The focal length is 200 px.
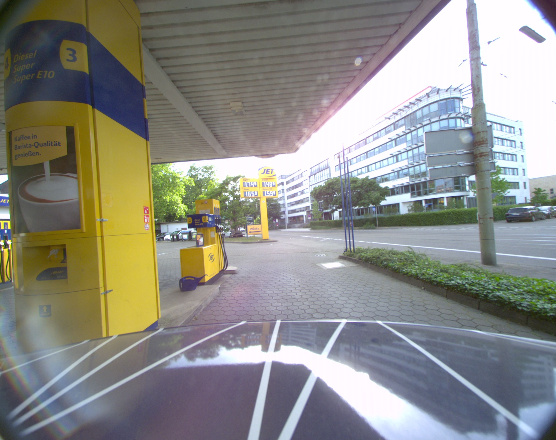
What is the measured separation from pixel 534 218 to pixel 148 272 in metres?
33.7

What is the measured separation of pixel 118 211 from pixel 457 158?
28.6 ft

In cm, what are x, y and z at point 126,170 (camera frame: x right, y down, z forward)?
(-189, -64, 241)

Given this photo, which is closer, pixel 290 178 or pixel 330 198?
pixel 330 198

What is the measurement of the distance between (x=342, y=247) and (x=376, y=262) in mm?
7776

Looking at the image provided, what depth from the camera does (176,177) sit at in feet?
117

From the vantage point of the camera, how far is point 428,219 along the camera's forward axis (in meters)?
25.6

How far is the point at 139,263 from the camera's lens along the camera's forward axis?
8.25 ft

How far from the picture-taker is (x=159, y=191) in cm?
3479

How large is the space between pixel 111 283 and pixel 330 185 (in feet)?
111

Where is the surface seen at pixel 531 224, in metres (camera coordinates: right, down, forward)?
(24.26, 0.20, 18.74)

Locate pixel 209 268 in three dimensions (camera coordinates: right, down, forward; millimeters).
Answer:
(-1787, 1192, 5050)

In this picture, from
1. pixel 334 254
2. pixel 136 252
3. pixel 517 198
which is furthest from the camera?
pixel 517 198

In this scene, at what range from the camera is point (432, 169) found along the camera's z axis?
6.23 m

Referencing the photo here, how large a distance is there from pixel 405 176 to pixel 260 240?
3137cm

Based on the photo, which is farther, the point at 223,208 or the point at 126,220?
the point at 223,208

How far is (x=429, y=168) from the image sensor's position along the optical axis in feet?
20.5

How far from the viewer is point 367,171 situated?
1720 inches

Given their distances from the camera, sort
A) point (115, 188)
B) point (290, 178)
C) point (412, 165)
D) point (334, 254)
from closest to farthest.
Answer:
point (115, 188)
point (334, 254)
point (412, 165)
point (290, 178)

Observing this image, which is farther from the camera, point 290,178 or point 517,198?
point 290,178

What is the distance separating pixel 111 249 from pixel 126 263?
278 millimetres

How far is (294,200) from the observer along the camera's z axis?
77.5m

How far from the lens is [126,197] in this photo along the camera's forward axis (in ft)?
7.89
